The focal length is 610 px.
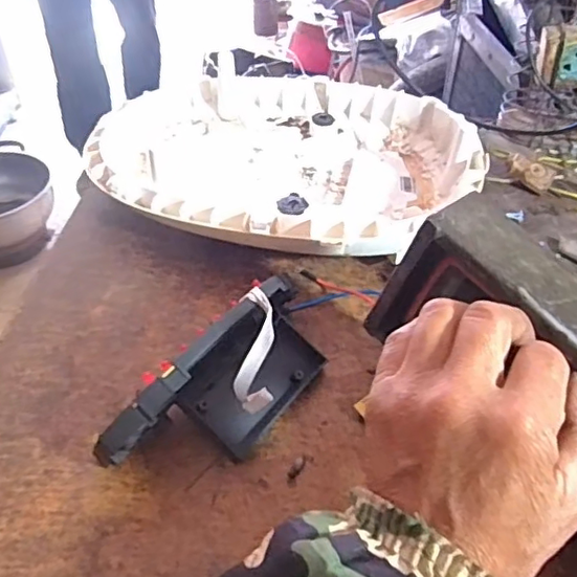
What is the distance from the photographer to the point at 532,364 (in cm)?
26.3

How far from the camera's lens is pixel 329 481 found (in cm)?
38.0

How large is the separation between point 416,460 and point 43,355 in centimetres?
28.5

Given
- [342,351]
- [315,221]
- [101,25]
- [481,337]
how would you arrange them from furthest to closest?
[101,25], [315,221], [342,351], [481,337]

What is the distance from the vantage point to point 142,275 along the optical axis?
49.8cm

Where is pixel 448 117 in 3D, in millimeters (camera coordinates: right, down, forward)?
(159, -169, 581)

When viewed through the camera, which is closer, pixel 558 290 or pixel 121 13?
pixel 558 290

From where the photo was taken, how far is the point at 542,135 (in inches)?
25.47

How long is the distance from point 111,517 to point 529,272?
0.27 meters

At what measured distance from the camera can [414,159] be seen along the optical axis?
1.967 feet

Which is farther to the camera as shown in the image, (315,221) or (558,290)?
(315,221)

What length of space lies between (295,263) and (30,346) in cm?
20.6

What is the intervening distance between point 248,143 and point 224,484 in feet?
1.17

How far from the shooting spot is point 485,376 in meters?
0.26

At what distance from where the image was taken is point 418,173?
58.3 centimetres

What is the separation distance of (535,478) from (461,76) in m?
1.10

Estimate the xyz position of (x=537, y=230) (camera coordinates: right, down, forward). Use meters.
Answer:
(0.239, -0.056, 0.566)

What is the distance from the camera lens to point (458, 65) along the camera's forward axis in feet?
3.96

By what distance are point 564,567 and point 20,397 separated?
344 mm

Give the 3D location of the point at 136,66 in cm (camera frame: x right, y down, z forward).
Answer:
(-52.1, -77.3, 209.8)

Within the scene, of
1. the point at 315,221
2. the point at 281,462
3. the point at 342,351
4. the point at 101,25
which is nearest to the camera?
the point at 281,462

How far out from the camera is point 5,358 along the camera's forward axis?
0.44 metres

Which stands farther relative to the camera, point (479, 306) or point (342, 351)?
point (342, 351)
